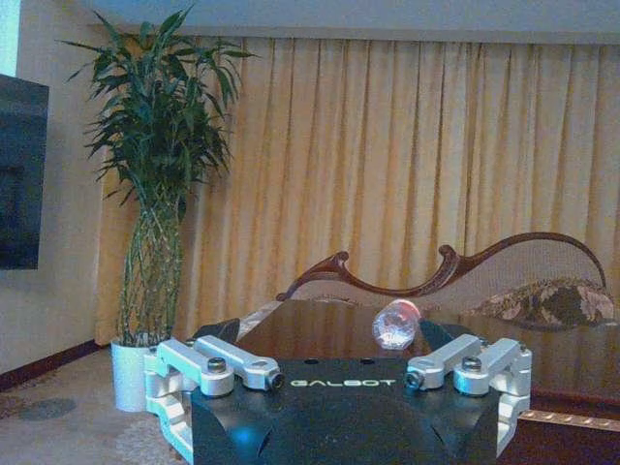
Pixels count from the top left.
Assess if the glossy tabletop at (319, 333) is at a larger distance from the camera than the spot at (436, 283).
No.
Assess if the spot at (80, 361) is at a larger distance from the camera than the spot at (201, 121).
Yes.
I want to know how far the glossy tabletop at (319, 333) is from the spot at (201, 121). Report lengths in centimeters. Reply in plain English.
I get 176 centimetres.
Along the viewing direction, how far away is the spot at (49, 372)? Report lengths in centimeters. Reply in plain English.
Depth: 240 centimetres.
How much is the distance from the spot at (436, 283) to the spot at (256, 161)? Report lengths in centimeters. Reply in plain English.
Estimated: 149 centimetres.
How far is the spot at (509, 214) from where the picture was taken? Report lengths in centimeters. Reply in plain English.
It's about 257 centimetres away.
